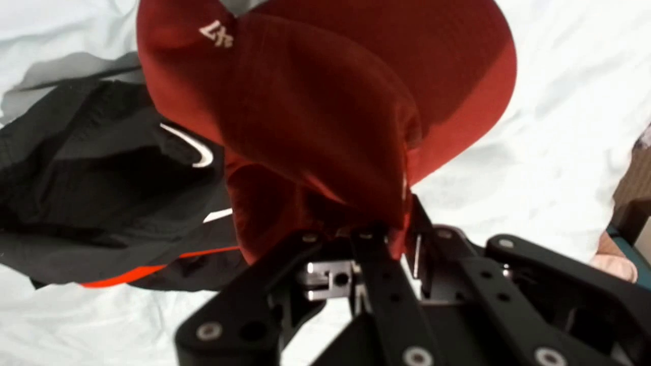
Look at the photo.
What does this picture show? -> A black gripper is at a red cap, with a black cap bearing a white swoosh beside it on a white sheet.
please estimate depth for the red hat at (x=330, y=101) -> about 6 in
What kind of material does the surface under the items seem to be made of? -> White fabric
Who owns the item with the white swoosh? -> The photo can't tell who owns it.
